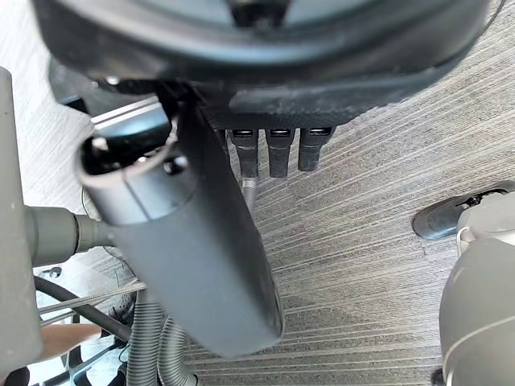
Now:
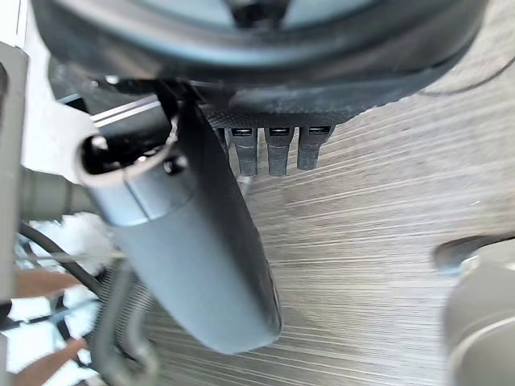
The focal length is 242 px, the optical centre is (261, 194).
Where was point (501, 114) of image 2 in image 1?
[496, 66]
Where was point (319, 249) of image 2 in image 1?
[346, 242]
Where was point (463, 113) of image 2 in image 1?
[458, 74]
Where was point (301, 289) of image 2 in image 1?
[336, 288]
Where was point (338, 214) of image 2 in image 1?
[357, 202]
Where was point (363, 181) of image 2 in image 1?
[375, 162]
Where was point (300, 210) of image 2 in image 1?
[316, 207]
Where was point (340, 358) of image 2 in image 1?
[396, 352]
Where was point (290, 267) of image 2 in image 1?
[319, 268]
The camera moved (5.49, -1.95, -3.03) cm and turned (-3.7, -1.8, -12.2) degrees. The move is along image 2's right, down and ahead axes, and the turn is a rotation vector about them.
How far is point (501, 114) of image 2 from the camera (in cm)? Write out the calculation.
In image 1: (496, 66)
Lens distortion: too large to triangulate
Depth by eye ≈ 48.2 cm
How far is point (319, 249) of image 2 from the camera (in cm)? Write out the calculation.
In image 1: (346, 242)
Lens distortion: small
With the camera's turn undone = (346, 242) rotated by (3.7, 1.8, 12.2) degrees = (343, 244)
Shift in x = 343 - 319 = 24 px
Pixels from centre = 343 - 261 = 82 px
Depth = (focal length × move right - pixels from centre × move ahead) / shift = (242 × 5.49 - 82 × (-3.03)) / 24 = (1328.58 - (-248.46)) / 24 = 1577.04 / 24 = 65.7 cm
